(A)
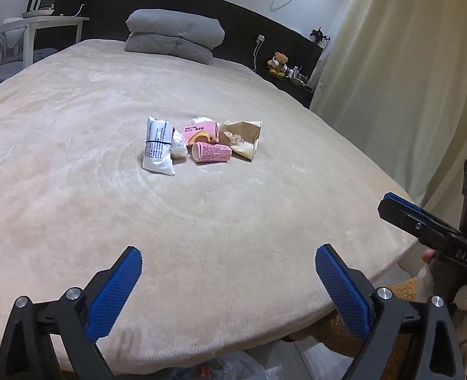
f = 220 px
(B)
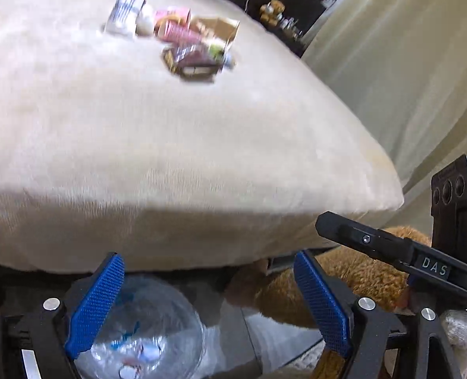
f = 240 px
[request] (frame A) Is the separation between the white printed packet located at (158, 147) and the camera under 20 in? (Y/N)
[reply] Y
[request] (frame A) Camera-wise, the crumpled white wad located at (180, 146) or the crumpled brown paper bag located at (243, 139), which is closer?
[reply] the crumpled white wad
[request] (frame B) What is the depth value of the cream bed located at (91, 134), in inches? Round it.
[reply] 6 in
